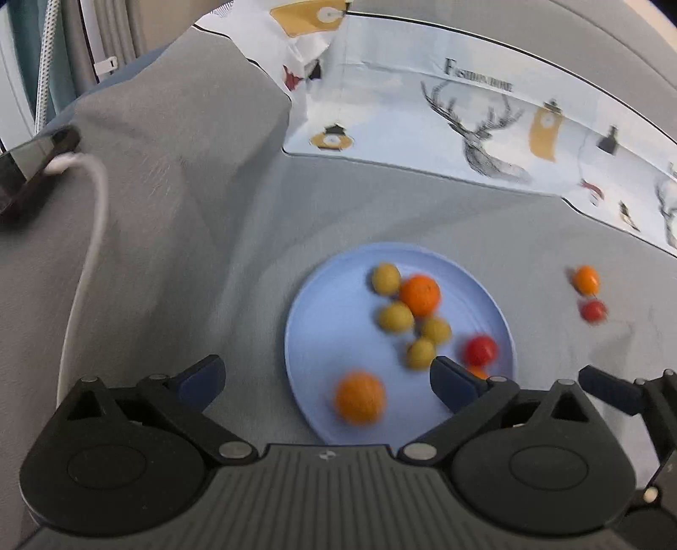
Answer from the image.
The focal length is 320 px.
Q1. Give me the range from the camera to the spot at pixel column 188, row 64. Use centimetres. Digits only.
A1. 21.3

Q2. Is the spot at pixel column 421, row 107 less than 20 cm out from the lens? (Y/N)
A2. N

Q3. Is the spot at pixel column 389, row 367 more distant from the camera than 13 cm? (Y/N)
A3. Y

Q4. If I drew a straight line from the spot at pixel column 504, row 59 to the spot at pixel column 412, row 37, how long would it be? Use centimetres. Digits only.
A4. 16.2

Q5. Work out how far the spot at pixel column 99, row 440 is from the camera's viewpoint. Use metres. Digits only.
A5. 0.048

